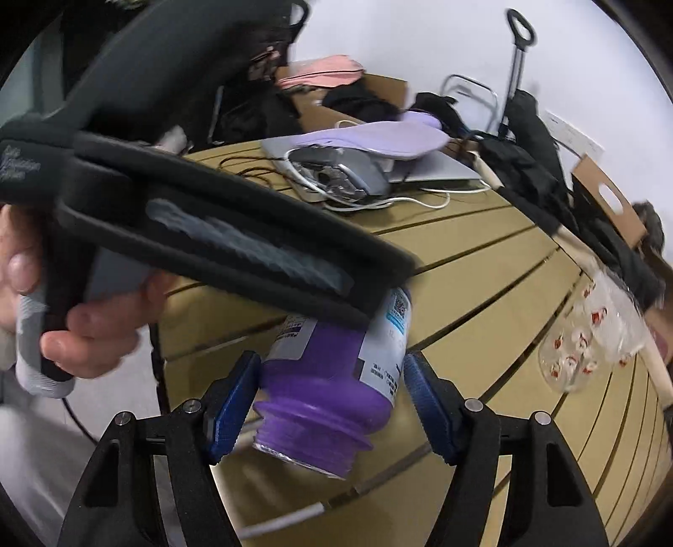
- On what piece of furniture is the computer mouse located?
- On the slatted table
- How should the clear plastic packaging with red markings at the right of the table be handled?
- It should be gripped lightly, as thin plastic is easily crushed.
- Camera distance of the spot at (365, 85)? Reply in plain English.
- The estimated depth of the spot at (365, 85) from the camera is 111.5cm.
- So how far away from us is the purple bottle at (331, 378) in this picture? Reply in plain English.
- Relative to the camera, the purple bottle at (331, 378) sits at a depth of 8.1cm.
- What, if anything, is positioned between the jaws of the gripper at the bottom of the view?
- A purple bottle with a white label is between the gripper's jaws.
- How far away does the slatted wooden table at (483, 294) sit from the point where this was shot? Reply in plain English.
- From the viewpoint of this photo, the slatted wooden table at (483, 294) is 20.7cm away.
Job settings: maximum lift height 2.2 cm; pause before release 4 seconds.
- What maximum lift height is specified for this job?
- 2.2 cm
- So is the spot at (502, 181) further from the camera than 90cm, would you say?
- no
